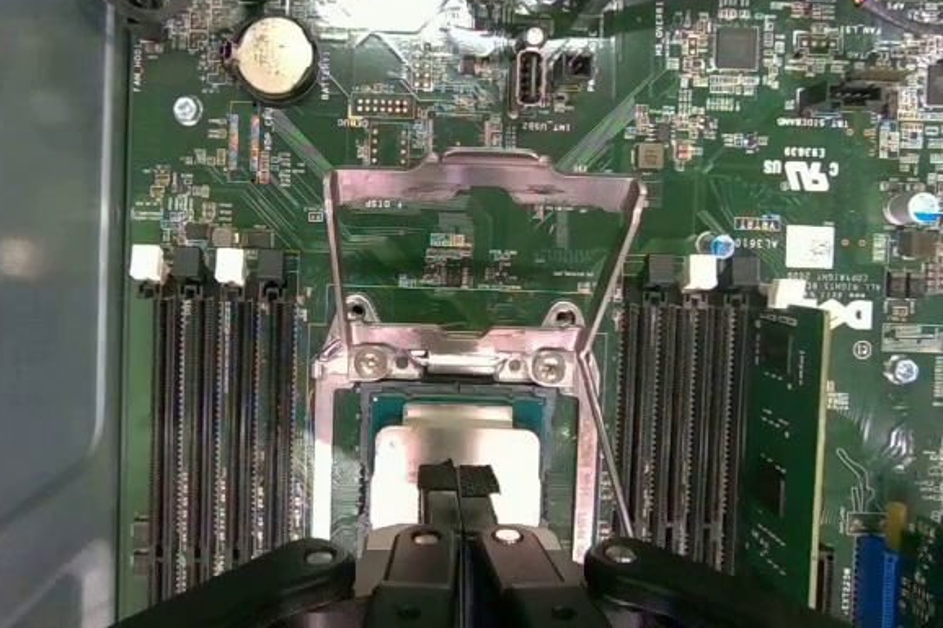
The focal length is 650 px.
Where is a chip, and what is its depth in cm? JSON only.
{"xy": [734, 41], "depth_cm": 17.3}
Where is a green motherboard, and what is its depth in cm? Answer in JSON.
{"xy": [465, 207], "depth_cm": 17.4}
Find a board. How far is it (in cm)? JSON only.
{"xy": [690, 98], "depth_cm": 17.5}
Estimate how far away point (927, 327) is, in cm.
17.6
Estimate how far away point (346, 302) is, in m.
0.17
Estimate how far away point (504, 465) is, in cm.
16.5
